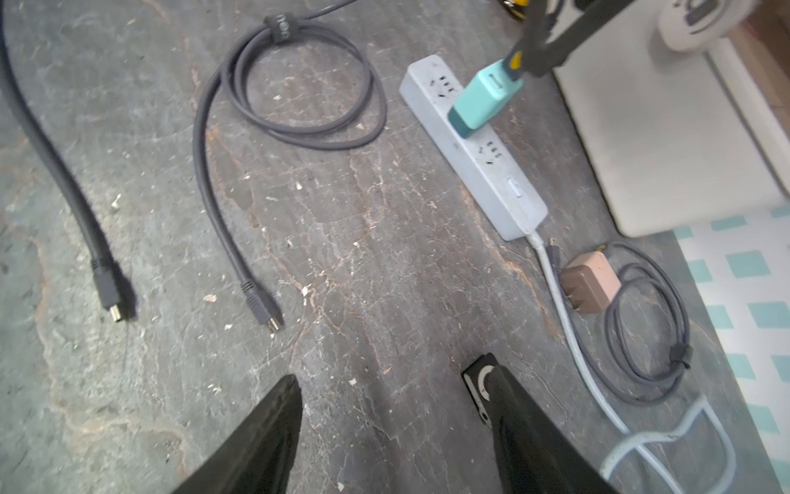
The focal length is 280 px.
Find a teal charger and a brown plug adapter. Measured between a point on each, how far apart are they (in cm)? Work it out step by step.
Teal charger: at (492, 88), depth ≈ 20.0 cm
Brown plug adapter: at (588, 278), depth ≈ 25.4 cm
Difference in the image plane ≈ 17.4 cm
Depth difference = 25.4 - 20.0 = 5.4 cm
Straight-line distance = √(difference in the image plane² + depth difference²) = √(17.4² + 5.4²) = 18.2 cm
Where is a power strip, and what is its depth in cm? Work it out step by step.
Position in the image: (481, 160)
Edges: (412, 63), (532, 231)
Span in the image = √((532 - 412)² + (231 - 63)²) = 206 px
True span ≈ 17.3 cm
Distance = focal length · true span / span in the image = 280 · 17.3 / 206 = 23.5 cm
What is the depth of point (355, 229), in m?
0.21
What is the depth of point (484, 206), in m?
0.26
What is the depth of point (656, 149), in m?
0.28
